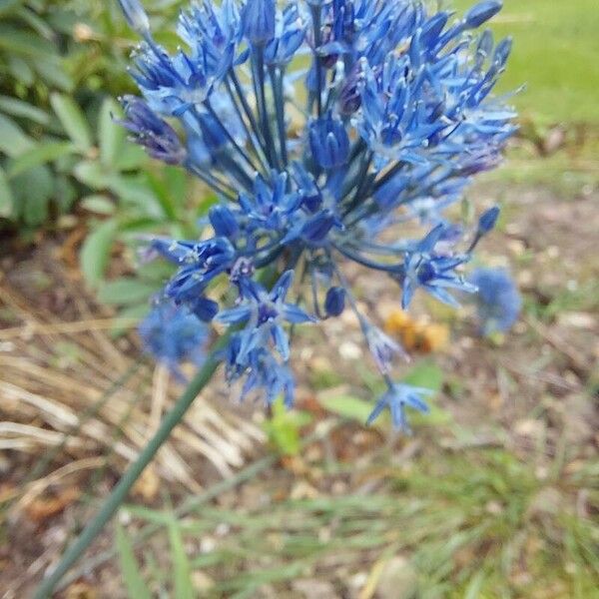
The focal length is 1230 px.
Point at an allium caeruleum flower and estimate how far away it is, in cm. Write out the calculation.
Pixel: (174, 335)
Opposite edges: (150, 311), (201, 363)
Span in pixels = √((201 - 150)² + (363 - 311)²) = 73 px
Actual span ≈ 3.7 cm
Depth = focal length × actual span / span in pixels = 1230 × 3.7 / 73 = 62.3 cm
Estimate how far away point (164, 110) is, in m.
0.44
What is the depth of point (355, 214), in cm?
46.6
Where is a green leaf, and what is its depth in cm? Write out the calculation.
Pixel: (97, 252)
Opposite edges: (88, 284), (107, 221)
Span in pixels = √((107 - 88)² + (284 - 221)²) = 66 px
Actual span ≈ 3.5 cm
Depth = focal length × actual span / span in pixels = 1230 × 3.5 / 66 = 65.2 cm
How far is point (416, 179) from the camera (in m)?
0.46
